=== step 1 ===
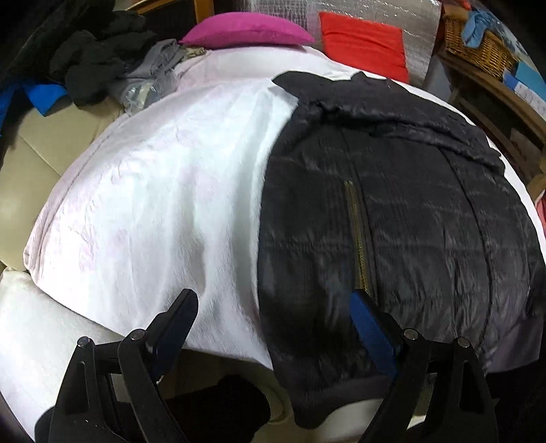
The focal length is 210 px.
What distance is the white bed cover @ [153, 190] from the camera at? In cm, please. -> Estimated at 21.3 centimetres.
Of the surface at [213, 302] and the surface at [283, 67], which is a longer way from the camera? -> the surface at [283, 67]
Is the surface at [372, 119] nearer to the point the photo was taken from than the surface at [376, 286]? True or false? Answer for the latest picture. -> False
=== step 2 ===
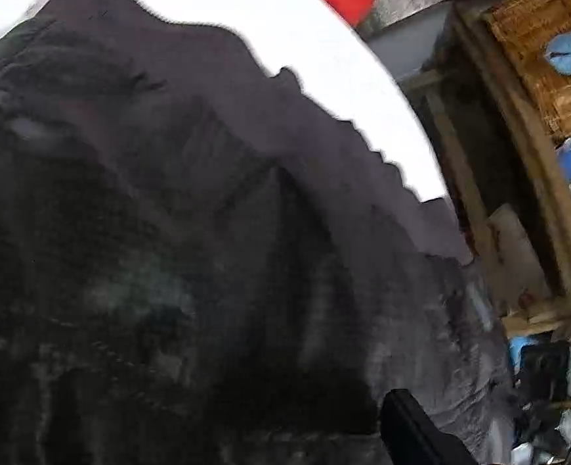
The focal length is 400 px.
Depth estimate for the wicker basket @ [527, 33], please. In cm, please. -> The wicker basket @ [527, 33] sits about 63.8 centimetres away.
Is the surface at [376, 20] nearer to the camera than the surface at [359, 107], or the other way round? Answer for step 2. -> The surface at [359, 107] is closest.
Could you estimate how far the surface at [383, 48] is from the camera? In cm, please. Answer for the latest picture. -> It's roughly 103.3 centimetres from the lens.
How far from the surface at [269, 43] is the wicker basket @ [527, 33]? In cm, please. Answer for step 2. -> About 64.1 centimetres apart.
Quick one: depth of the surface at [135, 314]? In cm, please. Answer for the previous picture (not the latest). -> That's 14.8 centimetres.
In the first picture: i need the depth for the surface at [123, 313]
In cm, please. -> I'd estimate 14.7 centimetres.
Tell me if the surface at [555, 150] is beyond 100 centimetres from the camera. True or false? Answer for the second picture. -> False
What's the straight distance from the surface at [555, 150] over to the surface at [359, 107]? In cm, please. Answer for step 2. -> Somewhere around 46.7 centimetres.
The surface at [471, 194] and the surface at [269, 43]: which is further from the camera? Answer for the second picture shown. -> The surface at [471, 194] is the farther one.
